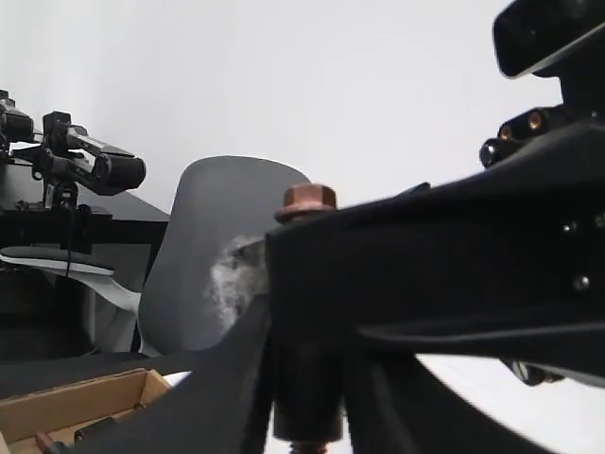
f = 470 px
**Question:** Straight-line distance, the sleeve located at (305, 405) to the box located at (85, 403)? Round it.
**Answer:** Approximately 0.44 metres.

**Question:** distance from camera to the box located at (85, 403)? Round it.
**Answer:** Looks like 0.46 metres.

**Question:** Estimate depth: the point at (76, 195). Round it.
**Answer:** Approximately 1.19 metres.

**Question:** Is the point at (354, 130) at less than 0.38 metres from the camera? Yes or no?
**Answer:** No.

**Question:** depth of the sleeve located at (305, 405)
Round it.
**Answer:** Around 0.11 metres.

